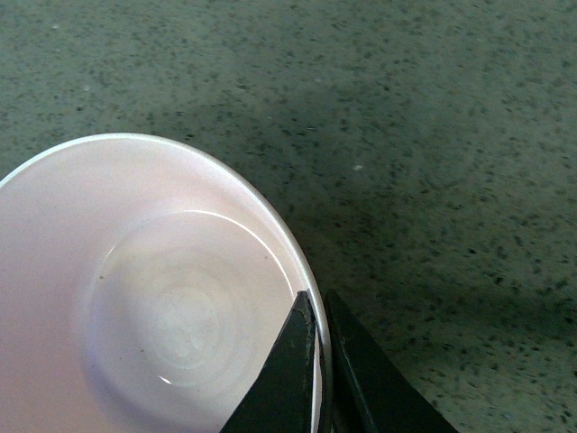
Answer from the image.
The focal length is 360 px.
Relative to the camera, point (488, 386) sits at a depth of 11.2 cm.
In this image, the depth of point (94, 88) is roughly 18.7 cm.
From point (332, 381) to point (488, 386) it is 6.4 cm.
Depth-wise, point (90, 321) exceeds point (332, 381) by 6.1 cm.
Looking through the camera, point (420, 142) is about 13.4 cm away.
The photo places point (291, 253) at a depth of 8.3 cm.
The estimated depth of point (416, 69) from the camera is 14.2 cm.
